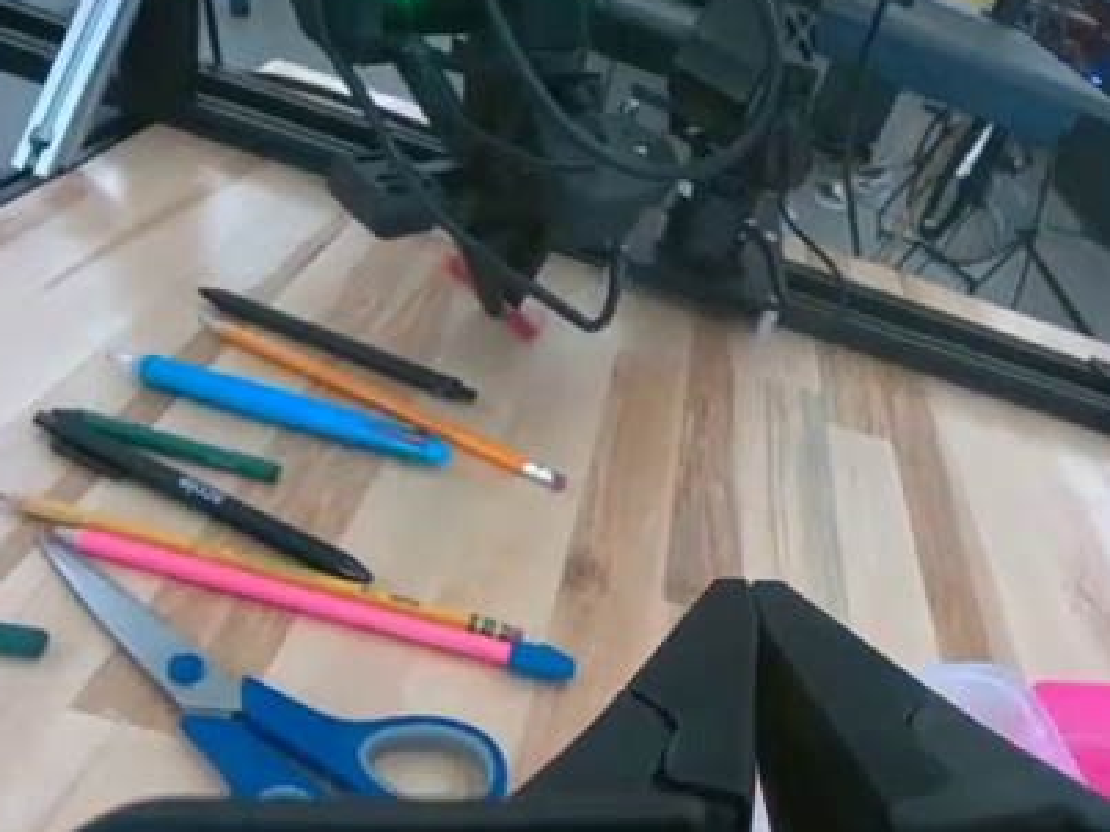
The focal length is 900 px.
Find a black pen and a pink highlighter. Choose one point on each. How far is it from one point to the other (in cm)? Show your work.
Black pen: pixel (84, 444), depth: about 33.6 cm
Pink highlighter: pixel (530, 659), depth: about 32.5 cm
Offset in the image plane: about 18.7 cm
Depth offset = 33.6 - 32.5 = 1.1 cm
Straight-line distance = sqrt(offset in the image plane^2 + depth offset^2) = sqrt(18.7^2 + 1.1^2) = 18.7 cm
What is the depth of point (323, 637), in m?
0.311
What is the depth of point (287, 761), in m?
0.265
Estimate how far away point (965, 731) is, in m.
0.068
